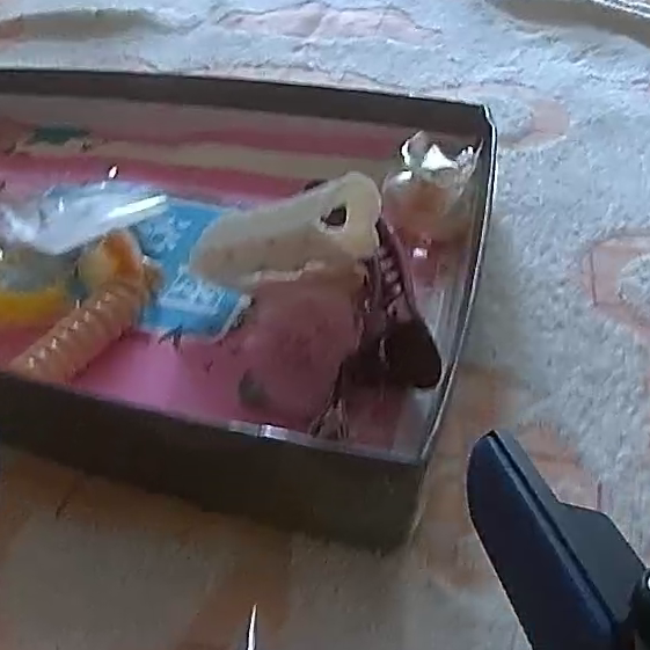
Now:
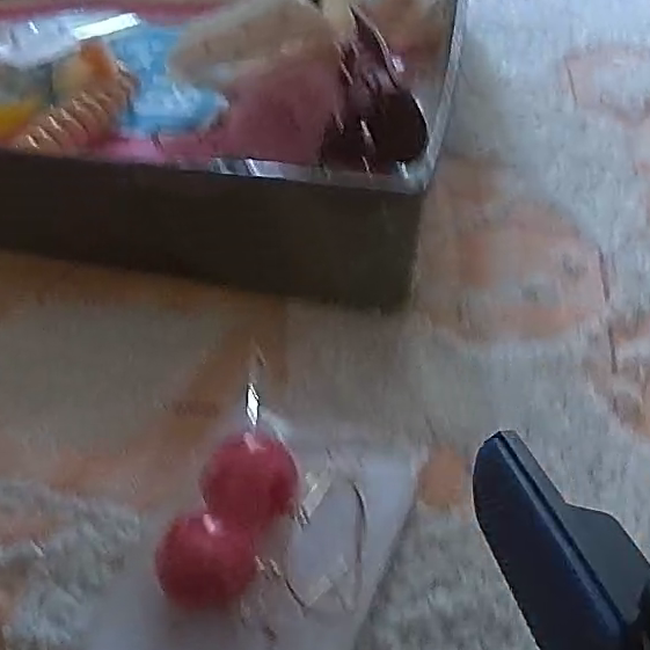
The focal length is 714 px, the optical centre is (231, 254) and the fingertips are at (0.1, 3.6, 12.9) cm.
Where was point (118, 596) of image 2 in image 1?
out of view
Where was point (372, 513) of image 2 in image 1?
out of view
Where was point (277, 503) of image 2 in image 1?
out of view
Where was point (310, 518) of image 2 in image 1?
out of view
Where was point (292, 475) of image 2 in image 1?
out of view
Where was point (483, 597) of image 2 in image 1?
out of view
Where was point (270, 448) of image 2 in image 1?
out of view
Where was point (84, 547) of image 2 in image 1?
out of view
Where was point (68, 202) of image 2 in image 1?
[87, 429]
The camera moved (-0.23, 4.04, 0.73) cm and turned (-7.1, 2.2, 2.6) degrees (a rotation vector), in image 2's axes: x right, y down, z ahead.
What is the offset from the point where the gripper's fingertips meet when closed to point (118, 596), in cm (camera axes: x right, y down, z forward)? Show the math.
Match in image 1: out of view, so can't triangulate
Depth: about 11.2 cm
Right of the camera: about -1.9 cm
Down from the camera: about 5.9 cm
From the fingertips = (right, down, depth) - fingertips = (-1.9, 5.9, 11.2) - (0.1, 3.6, 12.9) = (-2.0, 2.3, -1.7) cm
Between the fingers? maybe
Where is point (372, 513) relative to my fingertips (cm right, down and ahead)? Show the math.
Match in image 1: out of view, so can't triangulate
Depth: about 12.4 cm
Right of the camera: about 2.6 cm
Down from the camera: about 4.8 cm
From the fingertips = (right, down, depth) - fingertips = (2.6, 4.8, 12.4) - (0.1, 3.6, 12.9) = (2.5, 1.2, -0.5) cm
Between the fingers? maybe
